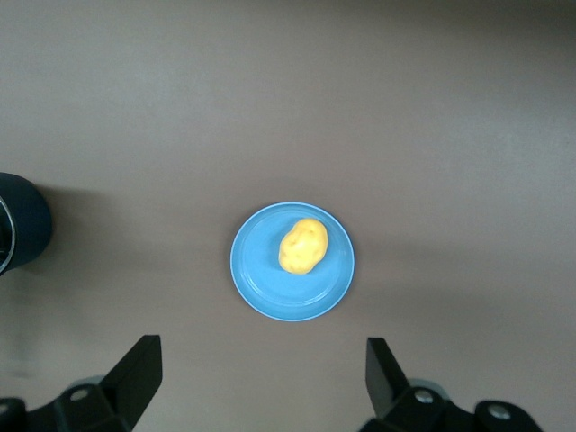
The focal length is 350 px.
### What's the camera depth reading for pixel (225, 404)? In millimetres, please. Digits only.
628

### So how far away from us is pixel (108, 391) in this picture? In millimetres, please. Digits only.
112

### What's the z-distance of pixel (259, 292) from the camera? In millimetres, please. Digits only.
579

### Depth reading at pixel (466, 220)? In millimetres, please. Digits only.
560

